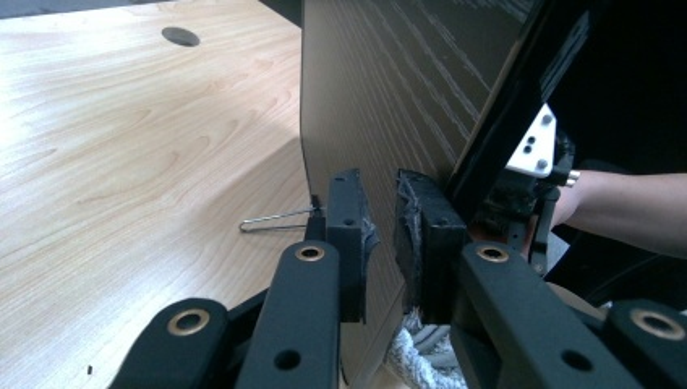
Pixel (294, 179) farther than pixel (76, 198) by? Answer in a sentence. Measured from the camera, pixel (294, 179) sits behind pixel (76, 198) by 113mm.
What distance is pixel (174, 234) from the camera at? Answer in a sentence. The depth of pixel (174, 234) is 288mm.
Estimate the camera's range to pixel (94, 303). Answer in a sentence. Relative to the camera, pixel (94, 303) sits at a depth of 233mm.
